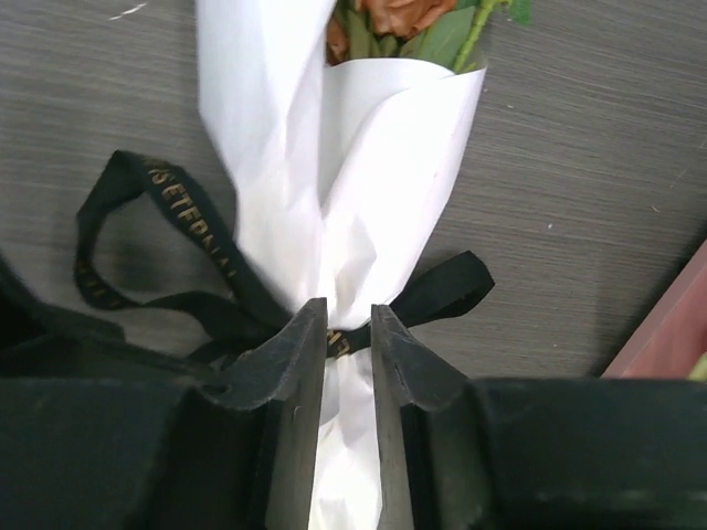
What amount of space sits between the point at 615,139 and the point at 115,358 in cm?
35.8

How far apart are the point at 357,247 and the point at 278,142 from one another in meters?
0.064

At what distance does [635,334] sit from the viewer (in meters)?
0.307

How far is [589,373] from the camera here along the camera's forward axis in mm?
315

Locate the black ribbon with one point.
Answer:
(166, 221)

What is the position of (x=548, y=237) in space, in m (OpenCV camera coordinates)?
(0.140, -0.019, 0.312)

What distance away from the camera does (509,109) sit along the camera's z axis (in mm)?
309

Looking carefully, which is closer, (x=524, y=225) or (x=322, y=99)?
(x=322, y=99)

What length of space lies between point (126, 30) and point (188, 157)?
0.084 m

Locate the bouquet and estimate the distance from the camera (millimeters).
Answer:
(365,166), 220 millimeters

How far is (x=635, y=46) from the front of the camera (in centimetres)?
33.5

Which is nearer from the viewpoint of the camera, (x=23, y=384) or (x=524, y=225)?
(x=23, y=384)

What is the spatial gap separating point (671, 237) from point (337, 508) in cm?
31.8

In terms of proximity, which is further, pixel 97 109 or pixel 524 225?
pixel 524 225

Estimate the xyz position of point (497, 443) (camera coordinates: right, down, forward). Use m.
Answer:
(0.011, 0.013, 0.032)

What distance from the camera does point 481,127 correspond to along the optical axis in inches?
11.91

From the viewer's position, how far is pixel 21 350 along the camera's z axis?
0.379ft

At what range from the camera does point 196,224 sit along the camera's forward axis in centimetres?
20.7

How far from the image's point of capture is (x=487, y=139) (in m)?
0.304
